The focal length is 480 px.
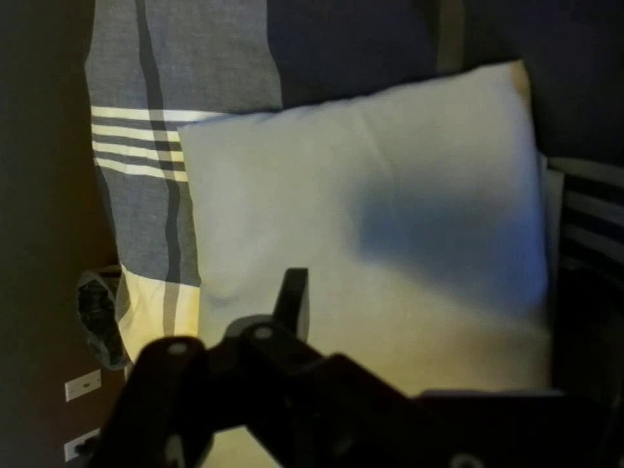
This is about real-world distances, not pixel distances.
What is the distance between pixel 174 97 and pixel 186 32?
0.03 m

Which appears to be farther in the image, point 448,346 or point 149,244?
point 149,244

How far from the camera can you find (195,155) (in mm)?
241

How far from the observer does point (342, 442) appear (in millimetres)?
83

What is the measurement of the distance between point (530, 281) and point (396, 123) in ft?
0.24

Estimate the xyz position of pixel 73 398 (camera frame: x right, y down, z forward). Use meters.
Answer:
(-0.772, 0.536, 1.606)

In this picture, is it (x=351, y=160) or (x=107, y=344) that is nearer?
(x=351, y=160)

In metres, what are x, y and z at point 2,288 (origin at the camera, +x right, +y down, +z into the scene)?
(-0.834, 0.149, 1.352)

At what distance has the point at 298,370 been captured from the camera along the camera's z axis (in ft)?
0.31

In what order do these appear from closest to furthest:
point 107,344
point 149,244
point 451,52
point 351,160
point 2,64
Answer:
point 451,52 → point 351,160 → point 149,244 → point 2,64 → point 107,344

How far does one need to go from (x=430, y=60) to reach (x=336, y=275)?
0.09 meters

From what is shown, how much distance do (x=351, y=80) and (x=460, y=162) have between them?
0.183ft

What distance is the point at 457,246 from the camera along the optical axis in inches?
6.53

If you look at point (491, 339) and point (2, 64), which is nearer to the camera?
point (491, 339)

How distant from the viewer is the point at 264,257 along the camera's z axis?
227 mm

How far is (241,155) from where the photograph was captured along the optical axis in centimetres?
22.3

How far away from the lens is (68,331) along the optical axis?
1531 millimetres

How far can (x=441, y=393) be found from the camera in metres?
0.10

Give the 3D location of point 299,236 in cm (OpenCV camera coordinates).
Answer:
(-0.5, 0.1, 21.1)

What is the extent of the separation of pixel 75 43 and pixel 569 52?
1449 millimetres

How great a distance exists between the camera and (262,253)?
0.23m

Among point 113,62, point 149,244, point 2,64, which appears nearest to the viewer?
point 113,62

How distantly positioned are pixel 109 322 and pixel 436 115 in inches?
56.86
